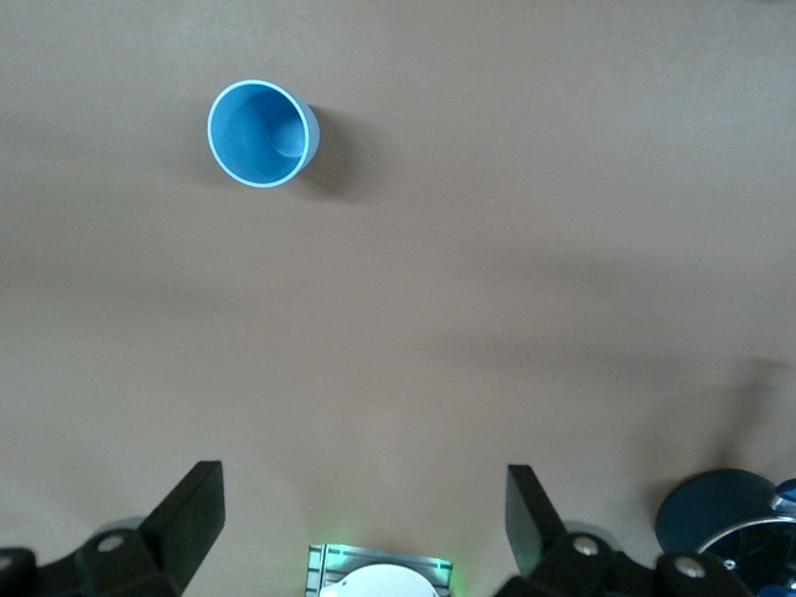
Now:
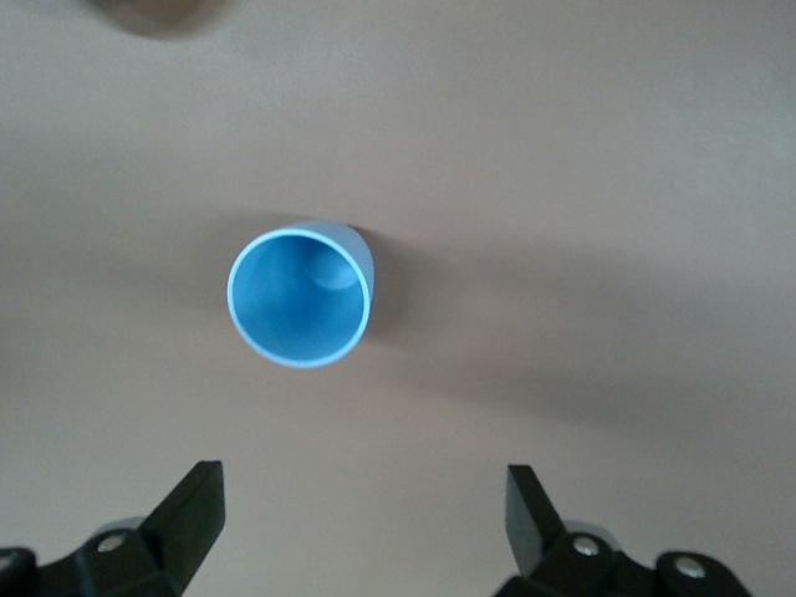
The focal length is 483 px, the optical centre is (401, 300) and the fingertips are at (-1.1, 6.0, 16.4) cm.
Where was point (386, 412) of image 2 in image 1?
[342, 258]
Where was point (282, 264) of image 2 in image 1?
[252, 125]
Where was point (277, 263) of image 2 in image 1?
[248, 122]
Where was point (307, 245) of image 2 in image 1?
[271, 115]
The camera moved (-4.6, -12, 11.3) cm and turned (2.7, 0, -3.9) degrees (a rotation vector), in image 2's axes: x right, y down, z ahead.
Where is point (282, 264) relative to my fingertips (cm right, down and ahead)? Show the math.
In image 1: (252, 125)
Lens distortion: small
With the camera's turn undone = (252, 125) rotated by (-2.7, 0, 3.9) degrees = (266, 141)
Parallax in y = 141 − 264 = -123 px
Pixels from centre = 141 − 300 = -159 px
Depth = (focal length × move down − pixels from centre × move ahead) ÷ parallax = (483 × (-12) − (-159) × 11.3) ÷ (-123) = (-5796 − (-1796.7)) ÷ (-123) = -3999.3 ÷ (-123) = 32.5 cm
Right of the camera = (x − centre x) × depth ÷ focal length = (282 − 401) × 32.5 ÷ 483 = -8.0 cm
Down from the camera = (y − centre y) × depth ÷ focal length = (264 − 300) × 32.5 ÷ 483 = -2.4 cm
Offset = (right, down, depth) − fingertips = (-8.0, -2.4, 32.5) − (-1.1, 6.0, 16.4) = (-6.9, -8.4, 16.1) cm
Between the fingers? no
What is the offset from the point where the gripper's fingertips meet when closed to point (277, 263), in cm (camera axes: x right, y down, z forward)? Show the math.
In image 1: (248, 122)
Lens distortion: small
With the camera's turn undone = (248, 122) rotated by (-2.7, 0, 3.9) degrees = (262, 138)
Parallax in y = 138 − 263 = -125 px
Pixels from centre = 138 − 300 = -162 px
Depth = (focal length × move down − pixels from centre × move ahead) ÷ parallax = (483 × (-12) − (-162) × 11.3) ÷ (-125) = (-5796 − (-1830.6)) ÷ (-125) = -3965.4 ÷ (-125) = 31.7 cm
Right of the camera = (x − centre x) × depth ÷ focal length = (277 − 401) × 31.7 ÷ 483 = -8.1 cm
Down from the camera = (y − centre y) × depth ÷ focal length = (263 − 300) × 31.7 ÷ 483 = -2.4 cm
Offset = (right, down, depth) − fingertips = (-8.1, -2.4, 31.7) − (-1.1, 6.0, 16.4) = (-7.0, -8.4, 15.3) cm
Between the fingers? no
